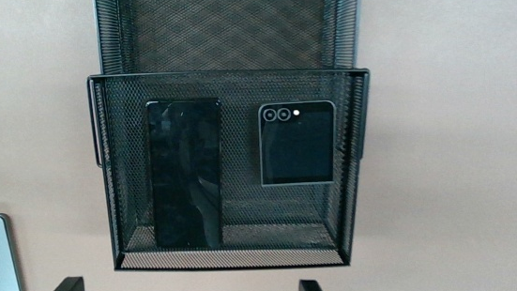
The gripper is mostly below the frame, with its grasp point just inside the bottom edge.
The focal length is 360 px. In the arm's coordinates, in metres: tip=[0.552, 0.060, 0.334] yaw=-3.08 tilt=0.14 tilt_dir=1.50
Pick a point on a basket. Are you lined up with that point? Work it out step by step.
Basket: at (227, 76)
Where the gripper would land: (209, 166)
Error right in the image: about 0.017 m
Error up in the image: about 0.086 m
Image right, in the arm's axes = (cos(yaw), sin(yaw)) = (cos(-3.08), sin(-3.08)) = (-0.998, -0.062)
Image up, in the arm's axes = (-sin(yaw), cos(yaw)) = (0.062, -0.998)
Move = error right * image right + error up * image up = 0.017 * (-0.998, -0.062) + 0.086 * (0.062, -0.998) = (-0.012, -0.087) m
New position = tip + move = (0.552, 0.060) + (-0.012, -0.087) = (0.540, -0.027) m
Distance to move = sqrt((-0.012)^2 + (-0.087)^2) = 0.088 m
Lined up (within 0.02 m)? 0.088 >= 0.02, so no
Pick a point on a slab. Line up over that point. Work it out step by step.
Slab: at (184, 172)
Where the gripper would land: (209, 166)
Error right in the image: about -0.025 m
Error up in the image: about -0.006 m
Image right, in the arm's axes = (cos(yaw), sin(yaw)) = (cos(-3.08), sin(-3.08)) = (-0.998, -0.062)
Image up, in the arm's axes = (-sin(yaw), cos(yaw)) = (0.062, -0.998)
Move = error right * image right + error up * image up = -0.025 * (-0.998, -0.062) + (-0.006) * (0.062, -0.998) = (0.025, 0.008) m
New position = tip + move = (0.552, 0.060) + (0.025, 0.008) = (0.577, 0.068) m
Distance to move = sqrt(0.025^2 + 0.008^2) = 0.026 m
Already lined up (within 0.02 m)? 0.026 >= 0.02, so no
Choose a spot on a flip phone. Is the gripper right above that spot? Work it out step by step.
Flip phone: at (297, 143)
Where the gripper would land: (209, 166)
Error right in the image: about 0.085 m
Error up in the image: about 0.023 m
Image right, in the arm's axes = (cos(yaw), sin(yaw)) = (cos(-3.08), sin(-3.08)) = (-0.998, -0.062)
Image up, in the arm's axes = (-sin(yaw), cos(yaw)) = (0.062, -0.998)
Move = error right * image right + error up * image up = 0.085 * (-0.998, -0.062) + 0.023 * (0.062, -0.998) = (-0.083, -0.028) m
New position = tip + move = (0.552, 0.060) + (-0.083, -0.028) = (0.469, 0.032) m
Distance to move = sqrt((-0.083)^2 + (-0.028)^2) = 0.088 m
Lined up (within 0.02 m)? 0.088 >= 0.02, so no
